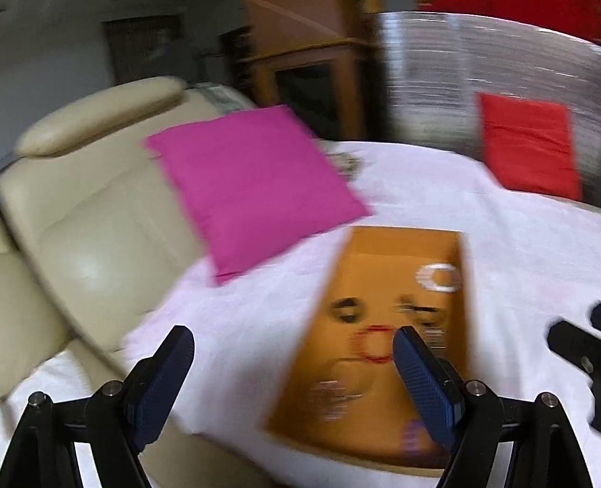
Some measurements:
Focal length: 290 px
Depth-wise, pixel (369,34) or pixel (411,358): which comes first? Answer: Pixel (411,358).
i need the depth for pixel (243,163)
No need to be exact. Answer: 56 cm.
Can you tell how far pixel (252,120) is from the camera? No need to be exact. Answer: 63 cm.
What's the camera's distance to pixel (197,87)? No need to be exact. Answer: 89 cm.
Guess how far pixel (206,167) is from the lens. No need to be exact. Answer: 54 cm.
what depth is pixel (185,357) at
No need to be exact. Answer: 10 cm.
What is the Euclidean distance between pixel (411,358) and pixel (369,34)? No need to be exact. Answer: 124 cm.
